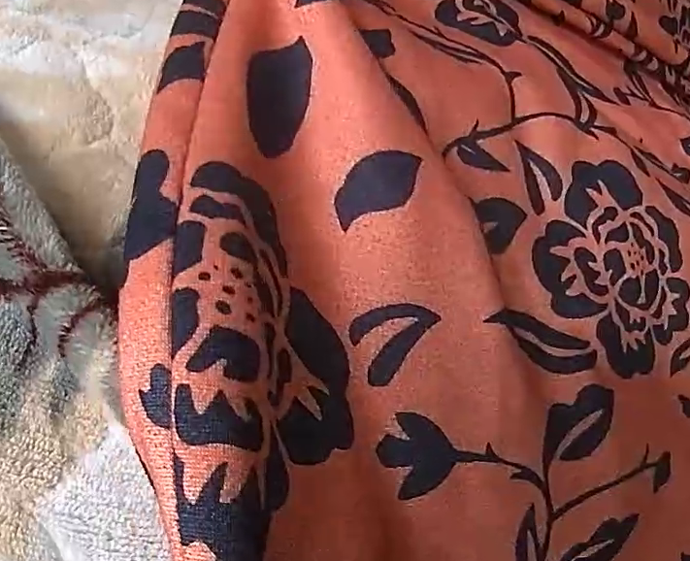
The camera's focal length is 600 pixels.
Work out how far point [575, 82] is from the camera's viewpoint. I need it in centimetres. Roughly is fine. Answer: 22 centimetres.
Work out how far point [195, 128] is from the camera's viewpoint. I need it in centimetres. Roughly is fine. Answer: 12 centimetres.
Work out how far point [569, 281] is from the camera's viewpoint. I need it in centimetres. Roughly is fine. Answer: 16 centimetres.
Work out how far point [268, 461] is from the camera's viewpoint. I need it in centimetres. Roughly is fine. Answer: 9 centimetres.
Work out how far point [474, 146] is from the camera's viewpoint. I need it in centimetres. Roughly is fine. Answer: 16 centimetres.
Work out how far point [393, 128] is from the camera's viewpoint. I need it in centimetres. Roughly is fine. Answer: 13 centimetres.
